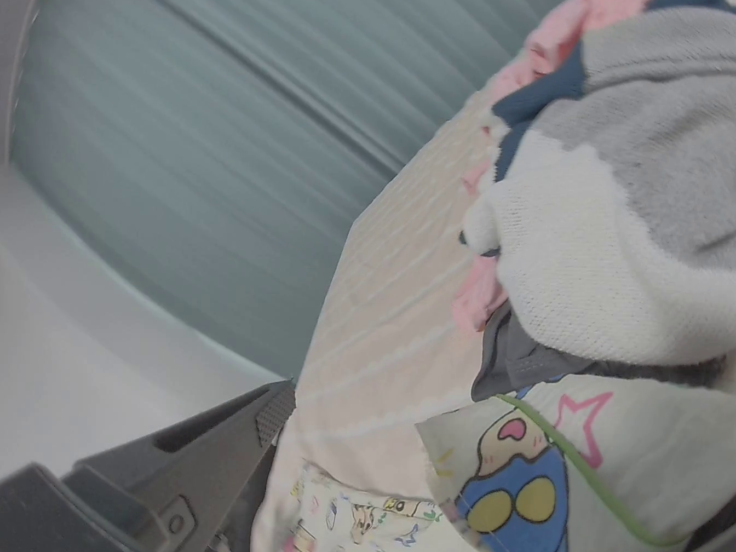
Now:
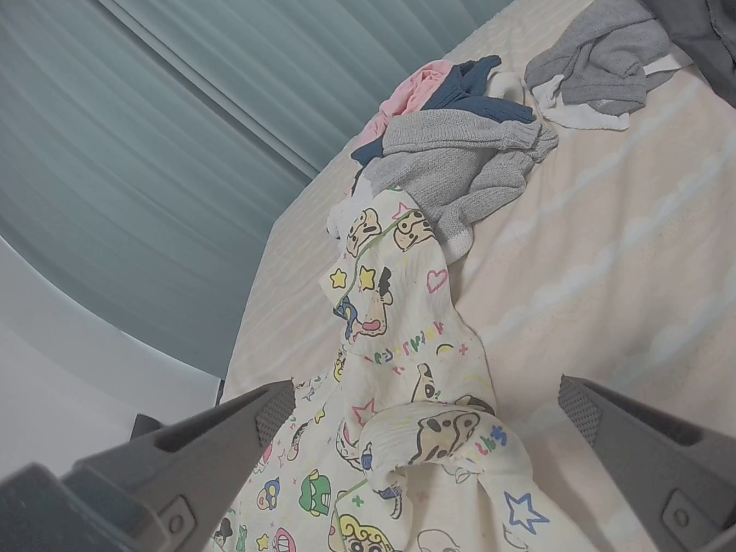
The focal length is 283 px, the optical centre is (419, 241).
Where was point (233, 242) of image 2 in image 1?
[310, 243]
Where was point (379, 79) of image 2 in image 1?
[473, 60]
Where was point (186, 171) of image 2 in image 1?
[260, 166]
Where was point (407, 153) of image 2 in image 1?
[652, 81]
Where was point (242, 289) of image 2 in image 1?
[318, 293]
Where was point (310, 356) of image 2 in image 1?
[412, 449]
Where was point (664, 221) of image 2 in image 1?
out of view
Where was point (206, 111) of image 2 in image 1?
[280, 102]
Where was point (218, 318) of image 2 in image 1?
[291, 321]
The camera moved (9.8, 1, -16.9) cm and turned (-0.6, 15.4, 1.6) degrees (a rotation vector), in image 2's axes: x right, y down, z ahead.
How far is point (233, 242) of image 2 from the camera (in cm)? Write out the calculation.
In image 1: (310, 243)
Lens distortion: too large to triangulate
Depth by eye: about 127.6 cm
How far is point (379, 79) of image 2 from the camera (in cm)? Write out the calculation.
In image 1: (473, 60)
Lens distortion: too large to triangulate
Depth by eye: about 109.4 cm
